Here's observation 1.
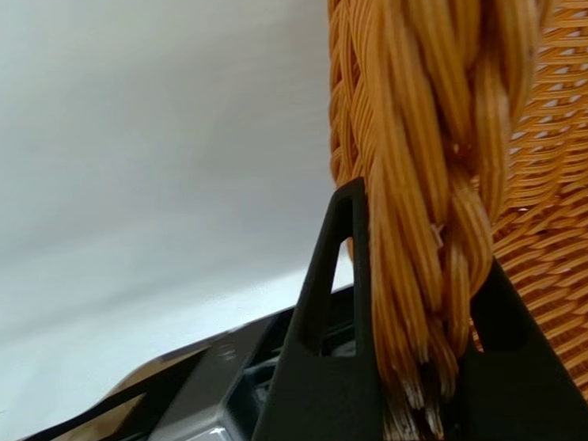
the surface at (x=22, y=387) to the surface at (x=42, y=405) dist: 1.9 cm
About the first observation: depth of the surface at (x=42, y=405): 27.7 cm
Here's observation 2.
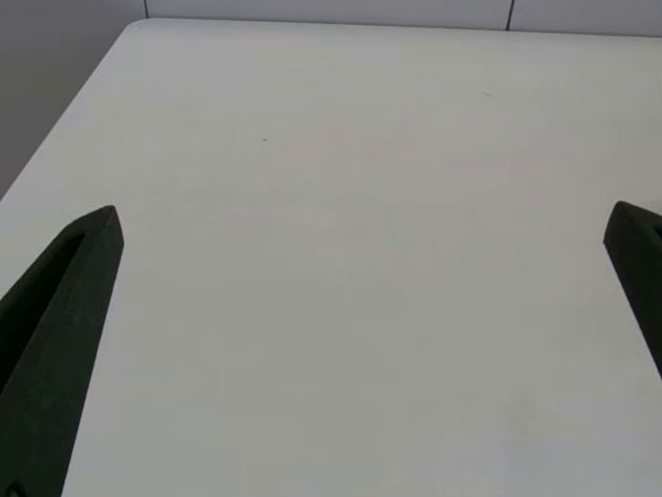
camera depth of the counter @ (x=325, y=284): 38.3 cm
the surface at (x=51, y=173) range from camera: 44.9 cm
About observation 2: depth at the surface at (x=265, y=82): 56.2 cm
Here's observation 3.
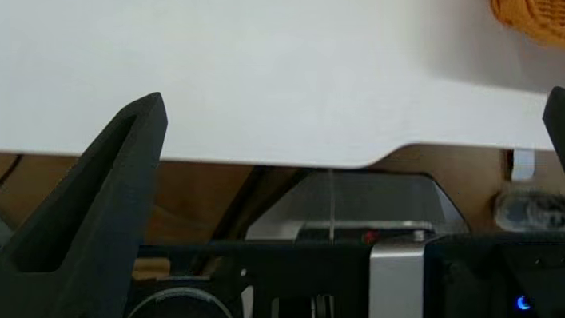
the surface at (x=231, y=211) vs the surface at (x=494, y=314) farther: the surface at (x=231, y=211)
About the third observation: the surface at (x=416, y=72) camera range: 44.0 cm
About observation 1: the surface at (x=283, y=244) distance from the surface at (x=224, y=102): 8.3 cm
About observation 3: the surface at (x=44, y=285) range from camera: 7.4 cm
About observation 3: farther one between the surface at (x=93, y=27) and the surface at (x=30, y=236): the surface at (x=93, y=27)
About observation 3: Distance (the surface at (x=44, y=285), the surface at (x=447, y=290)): 44.7 cm
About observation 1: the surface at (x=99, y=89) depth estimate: 18.4 cm
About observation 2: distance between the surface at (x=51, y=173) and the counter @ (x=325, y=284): 21.6 cm
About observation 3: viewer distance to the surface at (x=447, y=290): 46.8 cm
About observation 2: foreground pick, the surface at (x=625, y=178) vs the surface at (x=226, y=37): the surface at (x=625, y=178)
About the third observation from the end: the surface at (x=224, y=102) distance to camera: 20.0 cm
